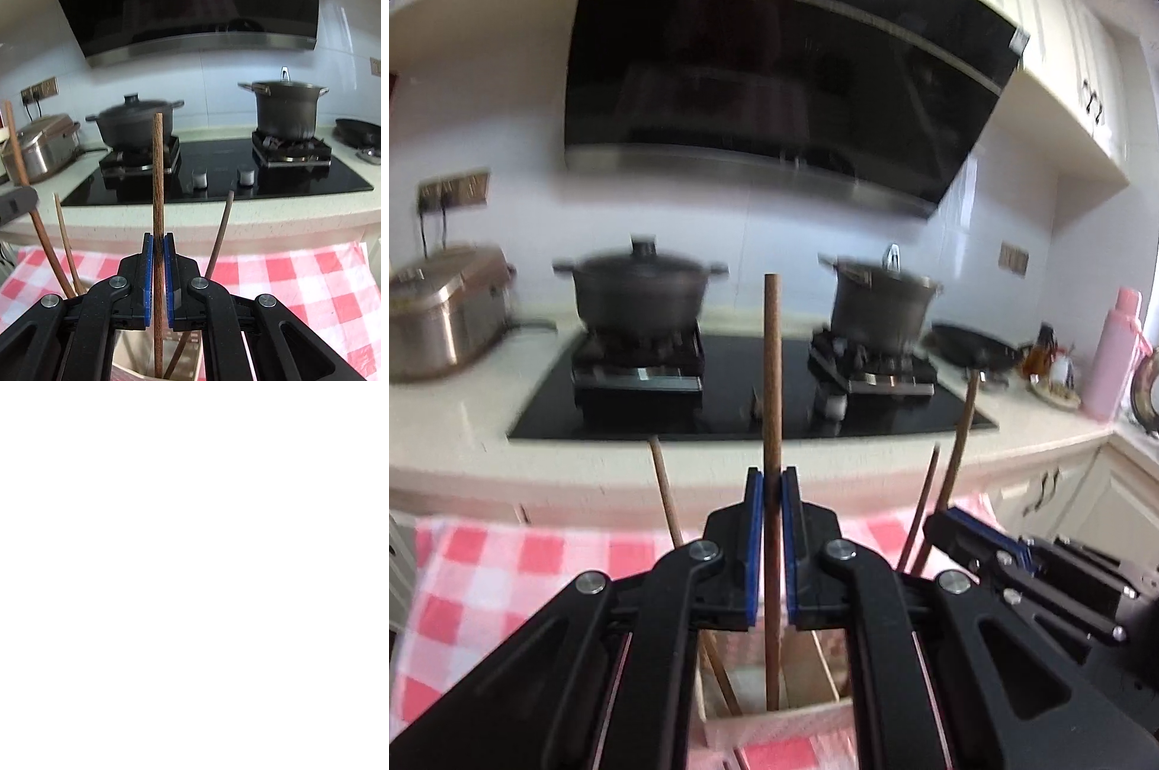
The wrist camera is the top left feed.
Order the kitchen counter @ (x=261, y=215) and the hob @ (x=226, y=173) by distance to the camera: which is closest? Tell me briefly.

the kitchen counter

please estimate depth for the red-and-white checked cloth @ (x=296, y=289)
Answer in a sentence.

That's 12.8 inches.

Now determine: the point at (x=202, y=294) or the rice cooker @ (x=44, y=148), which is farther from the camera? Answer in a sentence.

The rice cooker @ (x=44, y=148), it's more distant.

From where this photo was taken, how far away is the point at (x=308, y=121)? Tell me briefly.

20.0 inches, roughly.

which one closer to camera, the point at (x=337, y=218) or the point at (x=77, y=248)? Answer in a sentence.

It's the point at (x=337, y=218).

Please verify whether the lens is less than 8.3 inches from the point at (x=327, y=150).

no

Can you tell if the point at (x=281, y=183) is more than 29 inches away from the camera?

no

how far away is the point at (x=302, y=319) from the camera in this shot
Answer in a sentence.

It's roughly 10.6 inches from the lens.

